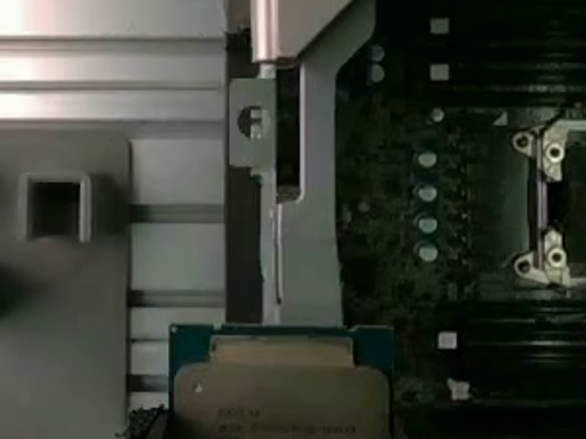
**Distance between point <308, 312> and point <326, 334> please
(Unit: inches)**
1.2 in

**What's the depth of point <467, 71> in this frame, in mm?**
350 mm

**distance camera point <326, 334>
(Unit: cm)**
17.1 cm

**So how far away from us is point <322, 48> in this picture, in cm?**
21.2 cm

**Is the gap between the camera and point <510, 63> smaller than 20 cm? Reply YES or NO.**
NO

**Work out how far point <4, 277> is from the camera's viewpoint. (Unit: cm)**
35.8 cm

